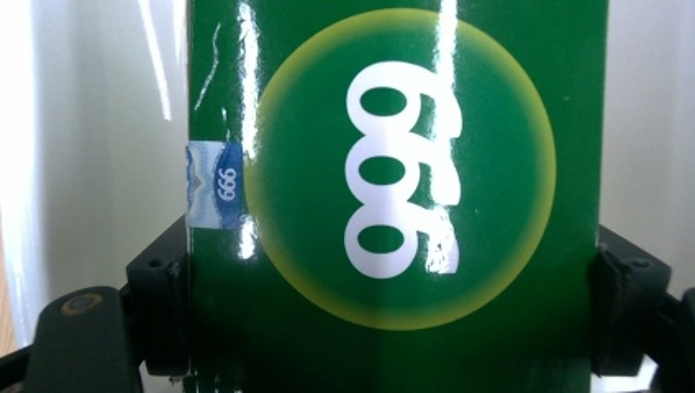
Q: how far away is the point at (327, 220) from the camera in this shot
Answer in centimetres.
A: Around 5.6 centimetres.
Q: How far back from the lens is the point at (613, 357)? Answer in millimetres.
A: Around 60 millimetres.
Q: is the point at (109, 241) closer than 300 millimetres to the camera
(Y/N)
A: Y.
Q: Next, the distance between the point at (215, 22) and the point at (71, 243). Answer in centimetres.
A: Around 19.4 centimetres.
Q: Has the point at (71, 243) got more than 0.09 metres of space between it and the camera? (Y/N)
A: Y.
